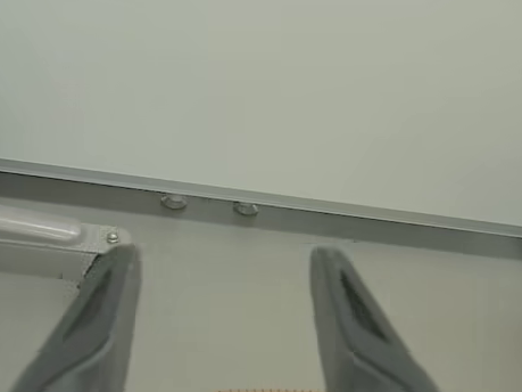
Query: How far from the camera would you say the spot at 443,149 is?
(1) 62.9 inches
(2) 29.2 inches
Result: (2) 29.2 inches
Query: What's the distance from my viewpoint to the spot at 234,8?
(1) 24.0 inches
(2) 5.7 inches
(3) 11.7 inches
(4) 49.5 inches
Result: (1) 24.0 inches
Query: What's farther from the viewpoint: the spot at 443,321 or the spot at 348,9?
(1) the spot at 443,321
(2) the spot at 348,9
Result: (1) the spot at 443,321
Query: Need depth of the spot at 270,44 from the camera.
(1) 63.1 inches
(2) 39.8 inches
(3) 25.1 inches
Result: (3) 25.1 inches
Query: How far away does the spot at 517,123 sit from the point where this was shot?
(1) 28.7 inches
(2) 129.0 inches
(3) 13.5 inches
(4) 60.8 inches
Result: (1) 28.7 inches
Query: how far apart the spot at 517,123 and the spot at 242,348
(1) 17.4 inches
(2) 5.9 inches
(3) 3.4 inches
(4) 10.1 inches
Result: (1) 17.4 inches
Query: What's the camera depth reading for the spot at 242,348?
(1) 47.1 inches
(2) 87.1 inches
(3) 25.4 inches
Result: (3) 25.4 inches
Query: Roughly how far is the spot at 443,321 from the spot at 234,8 in the actual scene?
(1) 38.2 inches
(2) 76.8 inches
(3) 9.4 inches
(4) 19.0 inches
Result: (4) 19.0 inches
